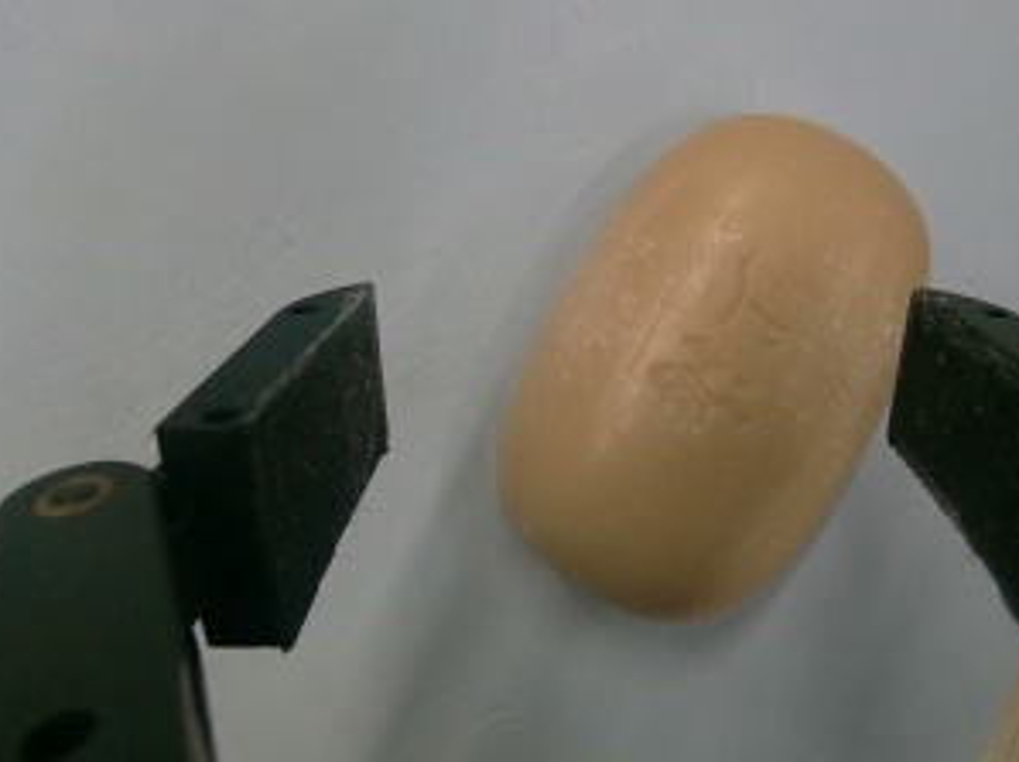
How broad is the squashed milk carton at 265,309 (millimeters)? I don't see a squashed milk carton.
Point to the soap bar. 712,360
